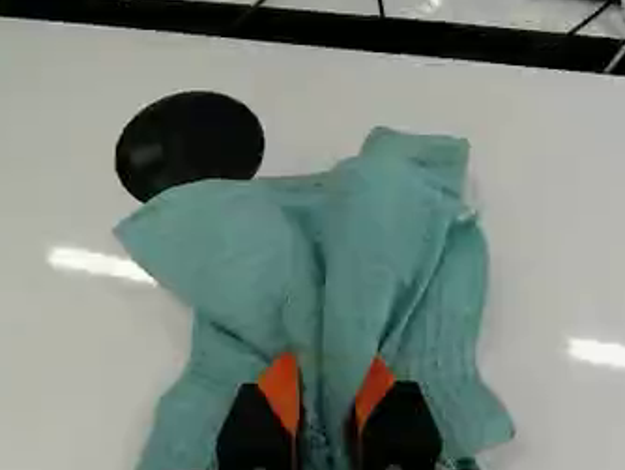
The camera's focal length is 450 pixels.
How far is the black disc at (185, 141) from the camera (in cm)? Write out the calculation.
True span ~ 8.9 cm
Edge pixels: (114, 157), (260, 125)
Apparent span = sqrt((260 - 114)**2 + (157 - 125)**2) = 149 px
Distance from the camera = focal length * true span / apparent span = 450 * 8.9 / 149 = 26.9 cm
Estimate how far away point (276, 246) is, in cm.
20.8
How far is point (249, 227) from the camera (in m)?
0.21
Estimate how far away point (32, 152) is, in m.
0.27
